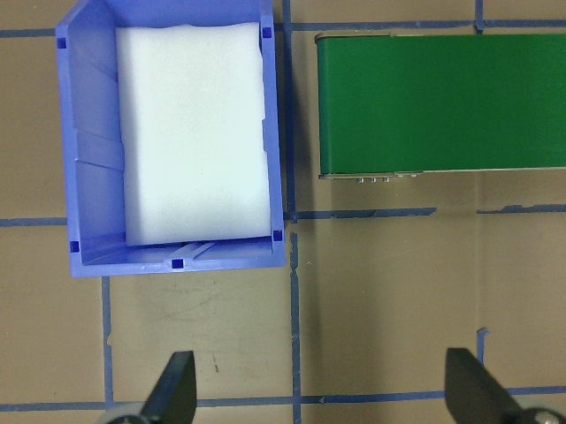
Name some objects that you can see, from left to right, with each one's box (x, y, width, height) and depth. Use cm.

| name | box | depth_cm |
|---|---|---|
| blue plastic bin | [56, 0, 230, 276] | 41.6 |
| white foam sheet | [116, 23, 155, 223] | 48.5 |
| green box | [317, 32, 249, 146] | 44.9 |

